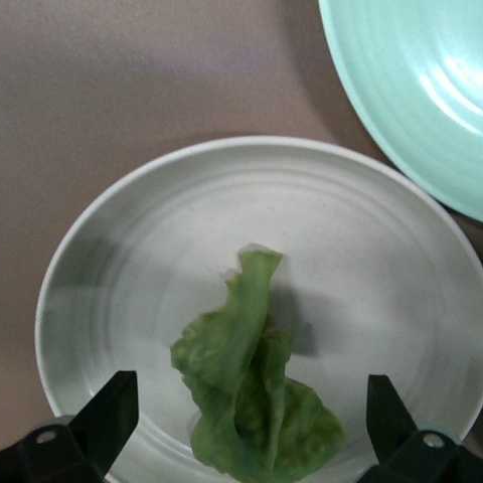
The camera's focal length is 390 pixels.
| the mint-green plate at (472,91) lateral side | Right |
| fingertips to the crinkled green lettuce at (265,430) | 1.6 centimeters |
